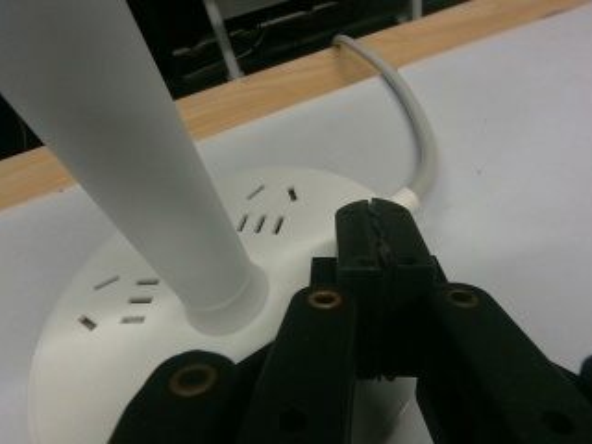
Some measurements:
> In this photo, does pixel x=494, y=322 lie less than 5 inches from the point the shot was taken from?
Yes.
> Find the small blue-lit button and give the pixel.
Not in view.
